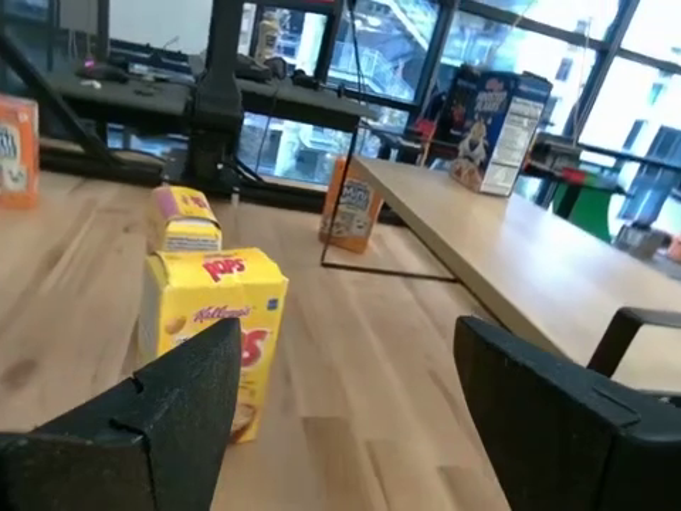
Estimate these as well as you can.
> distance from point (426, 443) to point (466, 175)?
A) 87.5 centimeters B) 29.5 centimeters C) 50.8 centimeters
B
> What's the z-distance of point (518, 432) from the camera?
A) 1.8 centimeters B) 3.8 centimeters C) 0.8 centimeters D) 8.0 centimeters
D
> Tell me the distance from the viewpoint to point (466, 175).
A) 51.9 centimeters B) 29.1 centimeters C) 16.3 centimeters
A
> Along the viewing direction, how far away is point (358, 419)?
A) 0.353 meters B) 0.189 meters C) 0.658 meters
A
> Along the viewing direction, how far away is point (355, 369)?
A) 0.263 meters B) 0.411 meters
B
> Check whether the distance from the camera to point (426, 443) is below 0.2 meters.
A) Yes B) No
B
